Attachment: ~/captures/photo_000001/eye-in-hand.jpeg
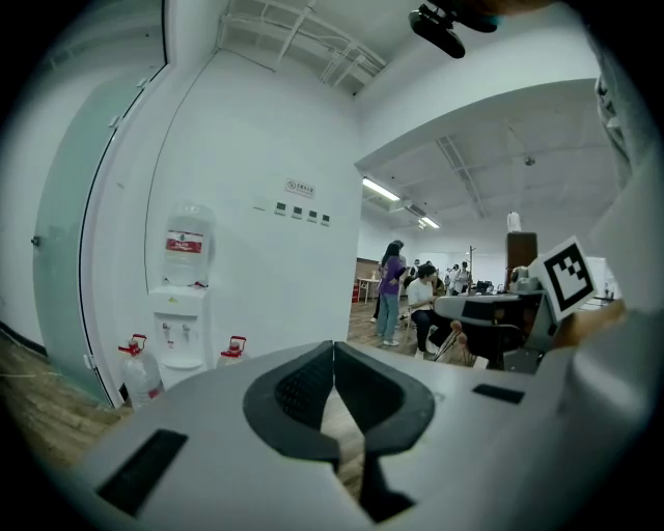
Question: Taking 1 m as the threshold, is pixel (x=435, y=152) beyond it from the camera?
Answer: Yes.

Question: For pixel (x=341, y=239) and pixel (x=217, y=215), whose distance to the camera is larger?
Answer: pixel (x=341, y=239)

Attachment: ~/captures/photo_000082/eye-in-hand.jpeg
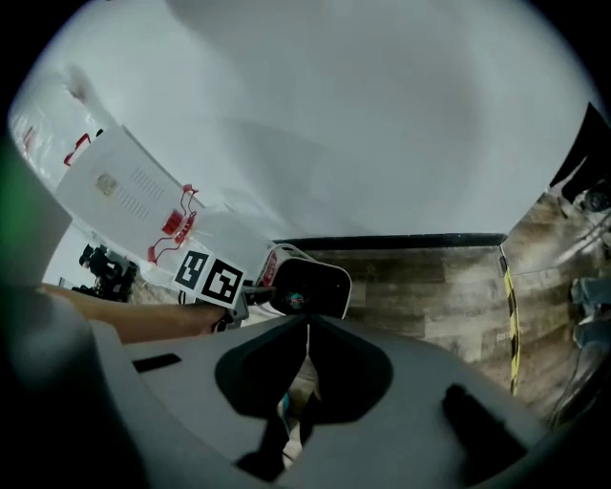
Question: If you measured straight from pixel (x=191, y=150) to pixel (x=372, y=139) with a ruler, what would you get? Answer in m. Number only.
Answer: 0.44

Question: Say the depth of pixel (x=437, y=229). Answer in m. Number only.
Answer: 0.39

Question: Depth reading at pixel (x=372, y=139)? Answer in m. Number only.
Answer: 0.23

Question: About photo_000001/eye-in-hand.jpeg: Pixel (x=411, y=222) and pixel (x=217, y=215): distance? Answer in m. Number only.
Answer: 5.74

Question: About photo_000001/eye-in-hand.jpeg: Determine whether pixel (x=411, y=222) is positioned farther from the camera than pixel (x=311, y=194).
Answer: Yes.

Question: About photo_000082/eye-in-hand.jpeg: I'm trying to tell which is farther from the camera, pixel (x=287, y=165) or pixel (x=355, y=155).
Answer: pixel (x=287, y=165)

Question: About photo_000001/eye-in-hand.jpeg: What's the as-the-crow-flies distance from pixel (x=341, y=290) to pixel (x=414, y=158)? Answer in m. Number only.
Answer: 3.46

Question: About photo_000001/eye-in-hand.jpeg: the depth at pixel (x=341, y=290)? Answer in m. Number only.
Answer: 1.49

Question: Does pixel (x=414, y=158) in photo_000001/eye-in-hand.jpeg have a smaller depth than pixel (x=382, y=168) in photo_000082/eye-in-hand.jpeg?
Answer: No.

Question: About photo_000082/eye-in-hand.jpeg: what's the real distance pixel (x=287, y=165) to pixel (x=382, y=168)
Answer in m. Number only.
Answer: 0.22

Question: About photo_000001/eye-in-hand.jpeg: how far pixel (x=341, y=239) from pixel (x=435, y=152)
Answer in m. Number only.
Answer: 3.15

